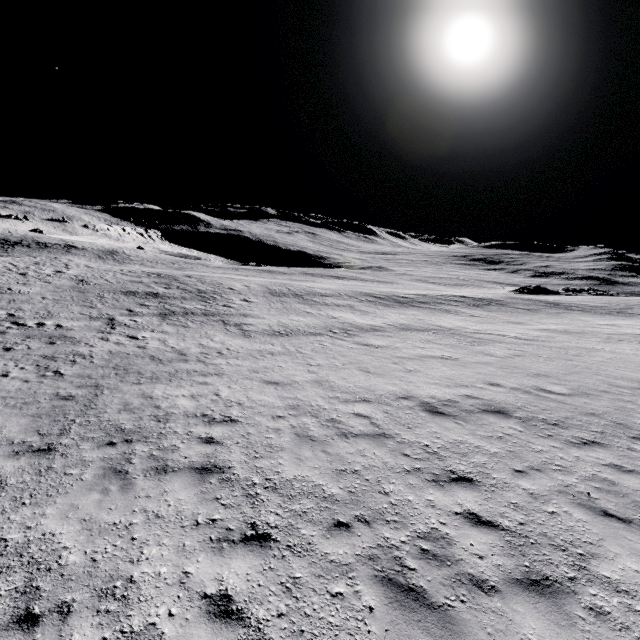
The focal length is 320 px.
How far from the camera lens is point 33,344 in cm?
1527

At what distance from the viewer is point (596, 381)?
12477mm

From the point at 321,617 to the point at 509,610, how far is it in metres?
2.35

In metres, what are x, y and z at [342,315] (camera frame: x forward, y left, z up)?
(27.47, -1.93, 0.39)

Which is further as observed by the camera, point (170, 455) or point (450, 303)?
point (450, 303)

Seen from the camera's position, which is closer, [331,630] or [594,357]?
[331,630]

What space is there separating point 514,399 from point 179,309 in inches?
881

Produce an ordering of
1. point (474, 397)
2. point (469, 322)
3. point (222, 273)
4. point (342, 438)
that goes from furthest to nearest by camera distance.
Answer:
point (222, 273) → point (469, 322) → point (474, 397) → point (342, 438)

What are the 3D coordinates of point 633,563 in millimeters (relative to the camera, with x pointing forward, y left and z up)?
(4652, -4558, -3540)

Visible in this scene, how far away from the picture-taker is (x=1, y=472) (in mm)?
6582

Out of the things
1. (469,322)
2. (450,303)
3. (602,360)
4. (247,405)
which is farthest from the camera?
(450,303)

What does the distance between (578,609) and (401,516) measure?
2.37m

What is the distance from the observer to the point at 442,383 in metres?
12.0

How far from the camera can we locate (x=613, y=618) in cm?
391

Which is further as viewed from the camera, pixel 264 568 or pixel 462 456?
pixel 462 456

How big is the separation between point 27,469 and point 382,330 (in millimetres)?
19340

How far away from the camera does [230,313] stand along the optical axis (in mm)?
24688

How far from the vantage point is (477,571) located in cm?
450

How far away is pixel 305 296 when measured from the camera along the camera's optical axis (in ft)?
114

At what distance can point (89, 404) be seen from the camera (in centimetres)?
974

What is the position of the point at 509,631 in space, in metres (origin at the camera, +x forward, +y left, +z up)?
(3.76, -2.23, -3.66)

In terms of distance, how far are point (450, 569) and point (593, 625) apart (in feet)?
5.23

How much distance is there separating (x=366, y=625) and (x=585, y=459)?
6429 mm
